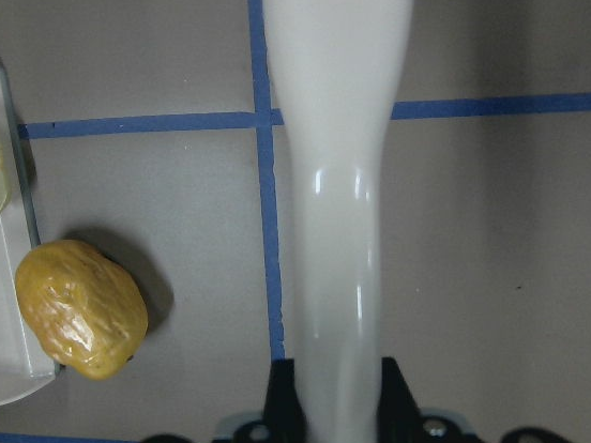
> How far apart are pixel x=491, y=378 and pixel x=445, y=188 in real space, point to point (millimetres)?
Looks like 128 millimetres.
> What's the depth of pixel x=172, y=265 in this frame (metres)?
Pixel x=172, y=265 sits about 0.333 metres away.
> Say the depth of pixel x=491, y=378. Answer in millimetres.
Maybe 320 millimetres.
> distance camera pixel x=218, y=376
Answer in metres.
0.350 metres.
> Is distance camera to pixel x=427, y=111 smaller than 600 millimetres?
Yes.
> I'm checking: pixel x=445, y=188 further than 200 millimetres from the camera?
Yes.
